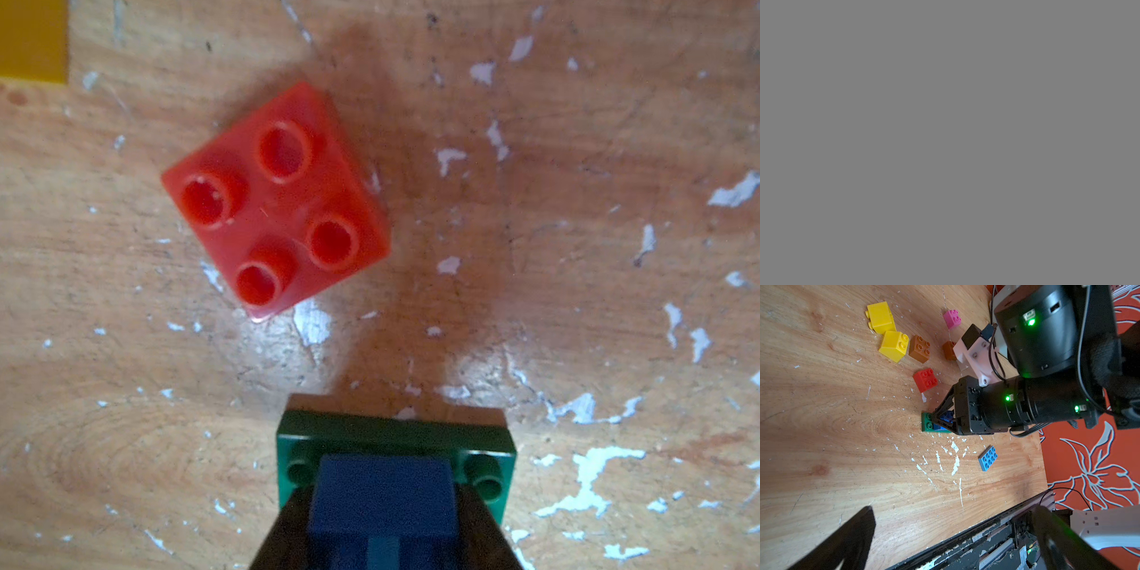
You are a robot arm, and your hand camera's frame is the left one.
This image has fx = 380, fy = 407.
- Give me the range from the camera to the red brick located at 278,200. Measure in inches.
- About 2.7 in.
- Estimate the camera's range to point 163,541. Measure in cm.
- About 13.1 cm.
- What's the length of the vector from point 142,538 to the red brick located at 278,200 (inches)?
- About 5.1 in.
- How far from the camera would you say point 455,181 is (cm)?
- About 8.6 cm.
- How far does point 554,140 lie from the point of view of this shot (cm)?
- About 8.2 cm.
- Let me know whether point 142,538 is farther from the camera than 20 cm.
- No.
